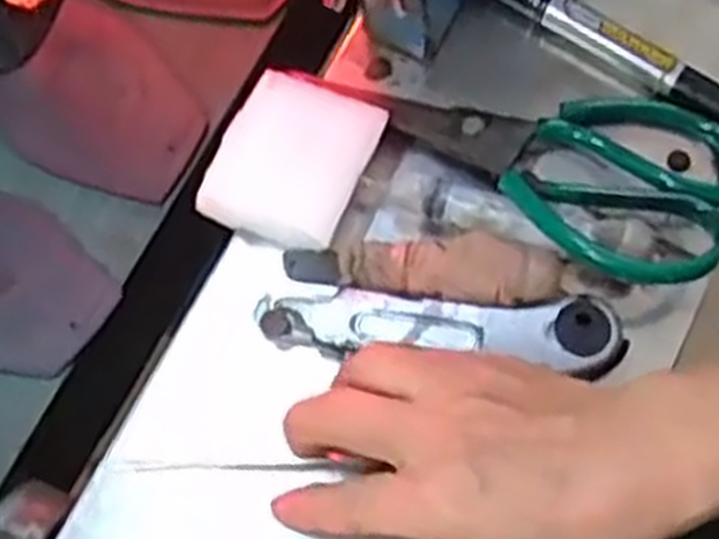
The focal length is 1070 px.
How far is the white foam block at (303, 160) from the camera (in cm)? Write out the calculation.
Opposite edges: (323, 84), (250, 239)
Physical size: about 7.4 cm
Size in pixels = sqrt((323 - 250)^2 + (239 - 84)^2) = 171 px
Depth = focal length * physical size / size in pixels = 1070 * 7.4 / 171 = 46.3 cm
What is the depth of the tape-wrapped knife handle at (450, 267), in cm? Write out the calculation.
Opposite edges: (284, 267), (575, 267)
Physical size: about 12.4 cm
Size in pixels = 575 - 284 = 291 px
Depth = focal length * physical size / size in pixels = 1070 * 12.4 / 291 = 45.6 cm
